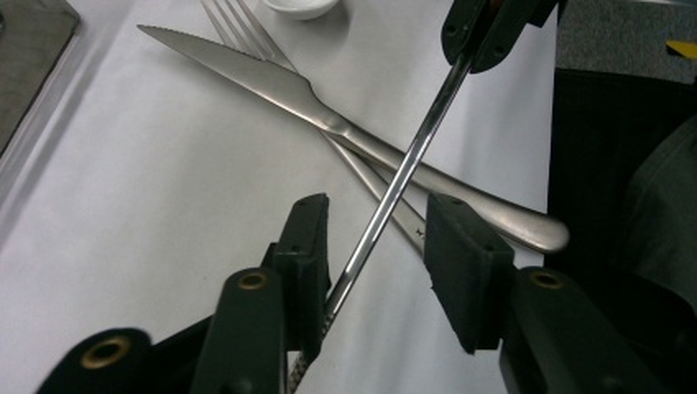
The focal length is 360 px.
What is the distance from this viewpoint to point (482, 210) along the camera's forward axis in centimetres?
15.3

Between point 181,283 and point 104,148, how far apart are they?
8.5cm

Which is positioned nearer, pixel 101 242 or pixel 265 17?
pixel 101 242

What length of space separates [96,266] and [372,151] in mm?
137

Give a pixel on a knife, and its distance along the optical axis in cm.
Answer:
[329, 123], 16.4 cm

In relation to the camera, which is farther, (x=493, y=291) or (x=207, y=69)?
(x=207, y=69)

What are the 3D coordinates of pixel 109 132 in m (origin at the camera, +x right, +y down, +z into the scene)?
(-0.124, -0.034, 0.184)

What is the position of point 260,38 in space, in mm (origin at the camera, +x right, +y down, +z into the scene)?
(-48, -88, 197)

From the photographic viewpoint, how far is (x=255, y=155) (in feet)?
0.577

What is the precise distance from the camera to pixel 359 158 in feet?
0.549

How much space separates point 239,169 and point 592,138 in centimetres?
22.6

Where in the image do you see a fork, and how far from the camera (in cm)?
[247,32], 20.0 cm

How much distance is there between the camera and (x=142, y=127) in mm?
184

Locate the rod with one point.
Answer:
(393,189)

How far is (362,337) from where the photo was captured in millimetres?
146

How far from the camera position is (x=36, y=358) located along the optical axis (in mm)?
149

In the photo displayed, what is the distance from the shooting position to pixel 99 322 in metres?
0.153

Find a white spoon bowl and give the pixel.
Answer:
(296, 5)

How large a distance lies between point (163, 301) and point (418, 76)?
16.3 cm

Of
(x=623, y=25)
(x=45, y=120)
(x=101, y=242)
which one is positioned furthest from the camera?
(x=623, y=25)

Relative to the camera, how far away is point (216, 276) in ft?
0.515
